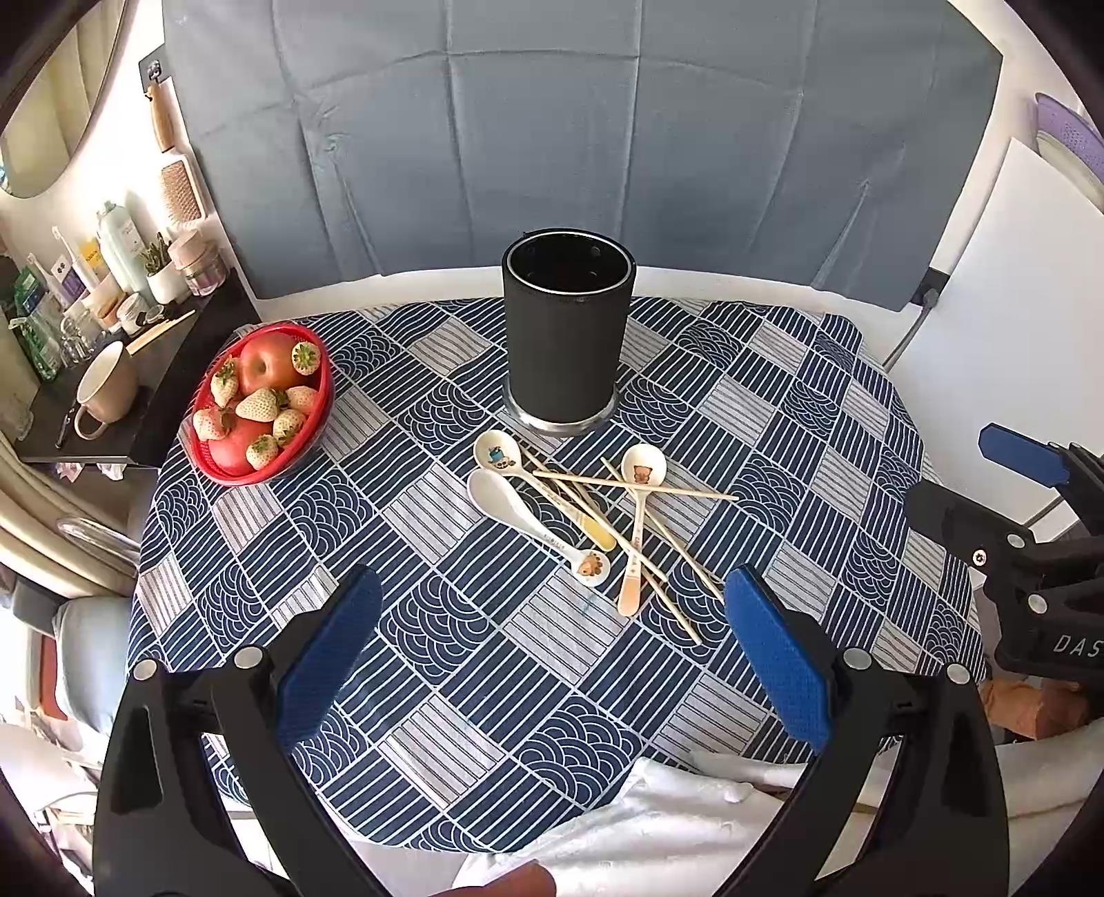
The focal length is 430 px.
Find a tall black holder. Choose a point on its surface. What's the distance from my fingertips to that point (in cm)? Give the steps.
Where the fingertips would meet: pixel (549, 560), depth: about 13.1 cm
Tall black holder: pixel (567, 332), depth: about 31.0 cm
Ahead = object depth - fingertip depth = 31.0 - 13.1 = 17.9 cm
Right of the fingertips: about 1.3 cm
Down from the fingertips: about -12.2 cm
Distance = sqrt(ahead^2 + right^2 + down^2) = sqrt(17.9^2 + 1.3^2 + (-12.2)^2) = 21.7 cm
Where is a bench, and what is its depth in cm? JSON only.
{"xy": [483, 663], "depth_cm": 29.3}
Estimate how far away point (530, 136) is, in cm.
39.3
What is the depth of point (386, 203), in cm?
45.3
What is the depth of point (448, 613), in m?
0.315
